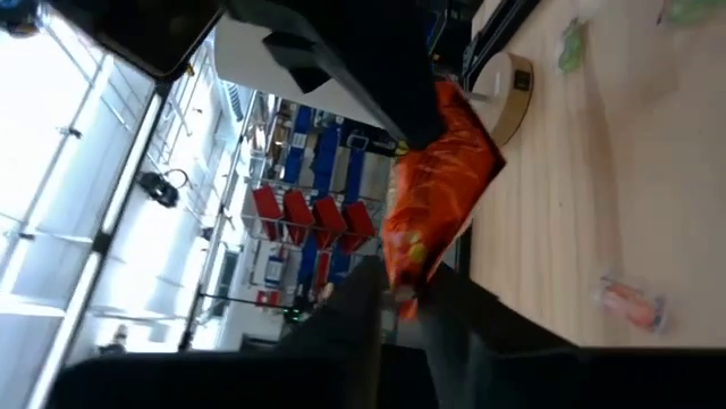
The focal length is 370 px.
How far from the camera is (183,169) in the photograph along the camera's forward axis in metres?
4.35

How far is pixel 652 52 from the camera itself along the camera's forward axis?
1.022 feet

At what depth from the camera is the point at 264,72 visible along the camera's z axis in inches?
19.03

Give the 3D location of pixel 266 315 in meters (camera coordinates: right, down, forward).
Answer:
(-1.225, 1.324, 4.525)

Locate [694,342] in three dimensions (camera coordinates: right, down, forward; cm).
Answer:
(21.2, 8.7, 23.5)

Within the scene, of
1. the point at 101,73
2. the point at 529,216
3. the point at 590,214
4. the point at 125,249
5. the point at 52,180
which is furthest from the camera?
the point at 125,249

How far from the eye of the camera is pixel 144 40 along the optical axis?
0.448 feet

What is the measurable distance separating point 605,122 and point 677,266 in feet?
0.51

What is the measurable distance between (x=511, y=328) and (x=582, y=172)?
0.37 metres

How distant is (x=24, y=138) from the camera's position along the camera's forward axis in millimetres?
2532

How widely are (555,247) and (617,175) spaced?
0.318 ft

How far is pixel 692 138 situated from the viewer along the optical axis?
0.862ft

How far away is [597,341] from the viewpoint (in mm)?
308

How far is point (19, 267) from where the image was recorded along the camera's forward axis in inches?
104.87

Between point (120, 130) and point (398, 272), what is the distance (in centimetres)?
419.5

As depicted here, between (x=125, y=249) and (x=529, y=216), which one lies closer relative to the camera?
(x=529, y=216)

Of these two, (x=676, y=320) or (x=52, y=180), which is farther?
(x=52, y=180)

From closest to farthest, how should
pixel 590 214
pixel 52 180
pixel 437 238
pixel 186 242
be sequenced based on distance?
1. pixel 437 238
2. pixel 590 214
3. pixel 52 180
4. pixel 186 242

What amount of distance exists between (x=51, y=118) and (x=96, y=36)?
3.50m

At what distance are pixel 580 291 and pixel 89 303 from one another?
9.081 ft

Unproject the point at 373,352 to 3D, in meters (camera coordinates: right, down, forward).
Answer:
(0.001, 0.025, 0.063)

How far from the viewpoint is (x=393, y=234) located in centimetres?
10.3

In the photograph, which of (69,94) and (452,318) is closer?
(452,318)
